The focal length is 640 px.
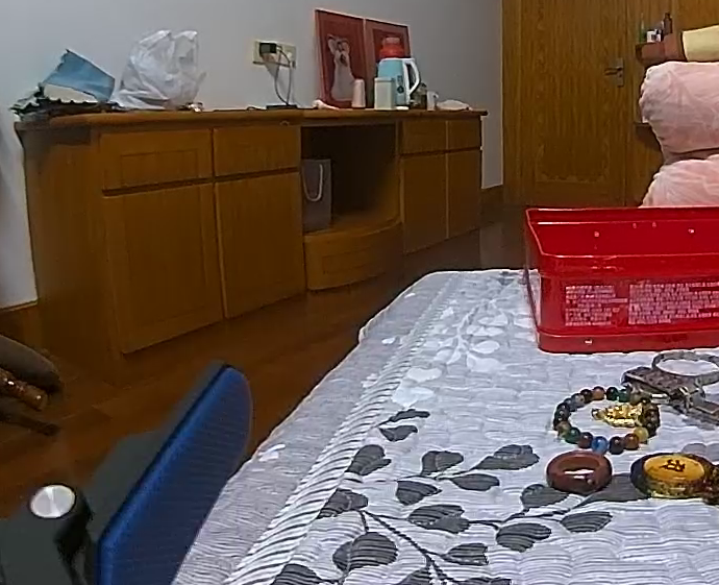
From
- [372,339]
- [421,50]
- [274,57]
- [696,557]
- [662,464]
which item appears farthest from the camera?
[421,50]

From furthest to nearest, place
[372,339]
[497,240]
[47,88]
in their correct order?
1. [497,240]
2. [47,88]
3. [372,339]

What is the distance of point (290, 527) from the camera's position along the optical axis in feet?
0.822

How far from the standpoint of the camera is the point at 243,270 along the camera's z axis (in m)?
1.910

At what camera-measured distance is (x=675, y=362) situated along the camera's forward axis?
1.262 feet

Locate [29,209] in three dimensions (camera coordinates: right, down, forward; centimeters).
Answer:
(-100.8, -19.9, 174.2)

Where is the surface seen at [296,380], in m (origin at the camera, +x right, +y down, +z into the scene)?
(-0.160, 0.217, 1.579)

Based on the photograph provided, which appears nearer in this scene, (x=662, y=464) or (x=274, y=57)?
(x=662, y=464)

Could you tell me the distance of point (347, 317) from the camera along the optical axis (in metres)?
1.991

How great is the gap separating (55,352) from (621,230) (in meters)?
1.727

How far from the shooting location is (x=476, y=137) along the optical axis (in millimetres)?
3056

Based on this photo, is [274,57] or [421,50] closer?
[274,57]

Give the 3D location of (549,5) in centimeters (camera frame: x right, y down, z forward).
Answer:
(122.9, -190.7, 383.0)

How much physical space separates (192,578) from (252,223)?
1.745 metres

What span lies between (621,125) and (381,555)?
402.8cm

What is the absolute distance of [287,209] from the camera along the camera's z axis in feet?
6.662

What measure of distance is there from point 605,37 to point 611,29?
0.060 m

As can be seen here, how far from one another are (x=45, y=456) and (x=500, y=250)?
83.75 inches

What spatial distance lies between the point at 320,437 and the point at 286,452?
0.022 meters

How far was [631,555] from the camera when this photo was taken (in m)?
0.211

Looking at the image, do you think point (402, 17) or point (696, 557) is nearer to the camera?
point (696, 557)

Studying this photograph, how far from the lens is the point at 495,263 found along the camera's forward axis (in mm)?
2630

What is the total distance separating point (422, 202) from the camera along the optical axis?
2.698 metres
